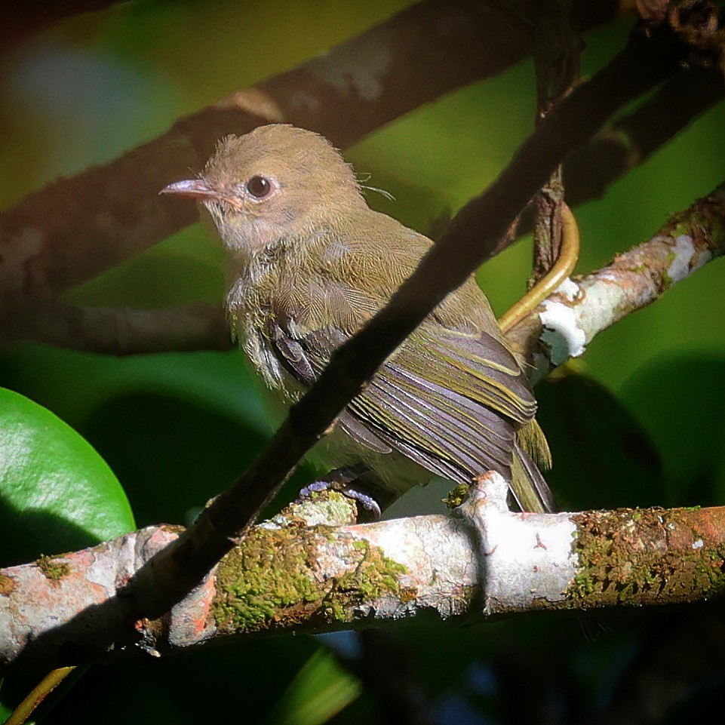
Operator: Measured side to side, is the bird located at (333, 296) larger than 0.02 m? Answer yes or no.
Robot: yes
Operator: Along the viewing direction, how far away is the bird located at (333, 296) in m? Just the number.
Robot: 0.235
